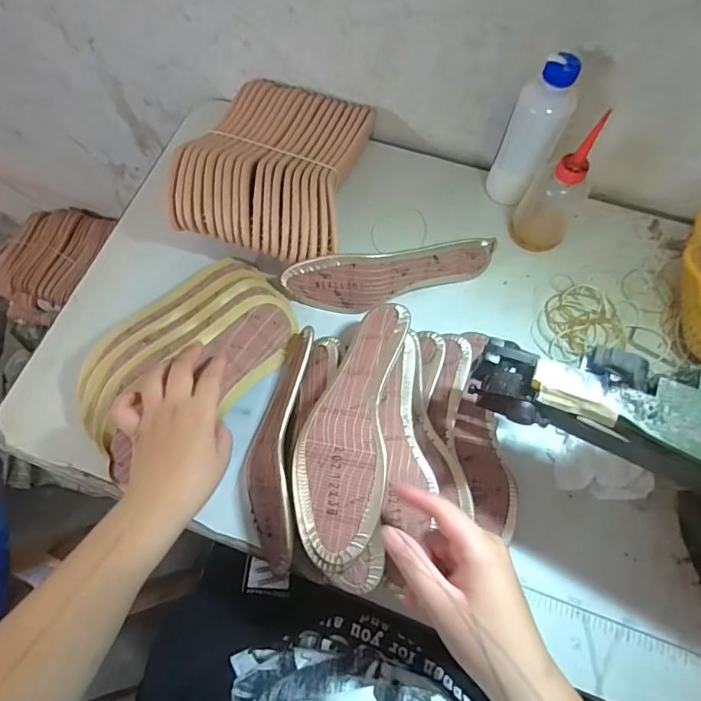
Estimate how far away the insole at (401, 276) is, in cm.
50.9
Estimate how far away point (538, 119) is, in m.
0.485
